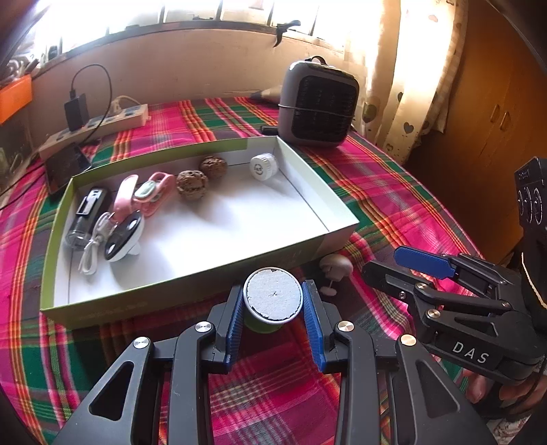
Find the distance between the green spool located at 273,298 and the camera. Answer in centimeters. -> 10.6 cm
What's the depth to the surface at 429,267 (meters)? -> 0.140 m
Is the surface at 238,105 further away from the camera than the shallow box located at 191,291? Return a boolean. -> true
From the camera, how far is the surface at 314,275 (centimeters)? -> 15.8 cm
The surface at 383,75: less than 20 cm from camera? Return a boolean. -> false
